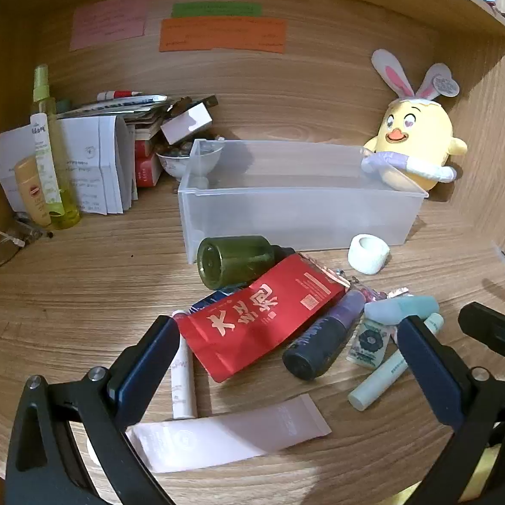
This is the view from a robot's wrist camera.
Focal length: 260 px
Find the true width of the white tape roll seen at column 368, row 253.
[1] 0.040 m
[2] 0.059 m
[1]
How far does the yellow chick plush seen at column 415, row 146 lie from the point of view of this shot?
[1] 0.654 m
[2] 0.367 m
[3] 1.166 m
[2]
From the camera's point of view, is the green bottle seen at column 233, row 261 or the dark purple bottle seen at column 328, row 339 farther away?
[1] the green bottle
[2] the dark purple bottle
[1]
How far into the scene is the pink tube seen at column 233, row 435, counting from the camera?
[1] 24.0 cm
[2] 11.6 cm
[2]
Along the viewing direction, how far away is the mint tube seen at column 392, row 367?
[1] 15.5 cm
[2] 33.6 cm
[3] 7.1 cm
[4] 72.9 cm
[1]
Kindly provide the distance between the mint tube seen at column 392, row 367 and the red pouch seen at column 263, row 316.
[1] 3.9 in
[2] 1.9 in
[1]
